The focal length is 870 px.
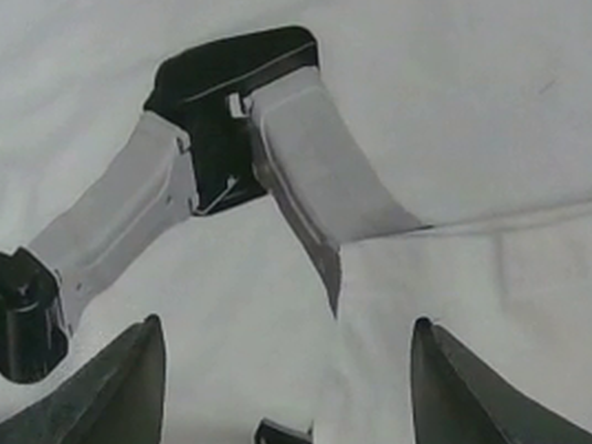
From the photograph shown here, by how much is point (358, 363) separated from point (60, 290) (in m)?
0.146

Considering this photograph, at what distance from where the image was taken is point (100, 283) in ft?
1.144

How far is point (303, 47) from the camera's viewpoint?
0.292 meters

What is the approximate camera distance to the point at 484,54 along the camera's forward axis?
0.838ft

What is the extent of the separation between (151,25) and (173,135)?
0.045 m

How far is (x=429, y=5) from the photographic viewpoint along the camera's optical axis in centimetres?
26.5

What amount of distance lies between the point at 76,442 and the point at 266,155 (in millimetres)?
214

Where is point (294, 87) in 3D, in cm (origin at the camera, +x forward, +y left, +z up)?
(29.4, 0.0, 4.6)

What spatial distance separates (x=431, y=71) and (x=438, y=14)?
0.057 ft

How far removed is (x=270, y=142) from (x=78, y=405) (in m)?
0.202

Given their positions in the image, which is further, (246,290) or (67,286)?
(67,286)

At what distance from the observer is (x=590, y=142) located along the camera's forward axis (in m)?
0.238

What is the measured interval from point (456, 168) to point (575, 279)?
4.8 cm

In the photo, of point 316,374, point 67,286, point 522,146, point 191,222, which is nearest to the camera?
point 522,146

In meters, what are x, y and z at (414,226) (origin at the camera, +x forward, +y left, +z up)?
(0.269, -0.037, -0.001)

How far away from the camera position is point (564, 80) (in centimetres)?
24.2

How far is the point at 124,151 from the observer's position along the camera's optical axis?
1.116 feet

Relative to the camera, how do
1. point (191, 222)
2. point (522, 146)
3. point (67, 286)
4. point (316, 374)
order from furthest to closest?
point (67, 286)
point (191, 222)
point (316, 374)
point (522, 146)

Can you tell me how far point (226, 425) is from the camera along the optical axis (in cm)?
31.2

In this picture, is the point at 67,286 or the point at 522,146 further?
the point at 67,286

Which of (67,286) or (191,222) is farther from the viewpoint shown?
(67,286)

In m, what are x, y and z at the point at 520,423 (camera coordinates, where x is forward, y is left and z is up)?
(0.099, -0.026, -0.023)

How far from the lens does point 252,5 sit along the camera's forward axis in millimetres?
303
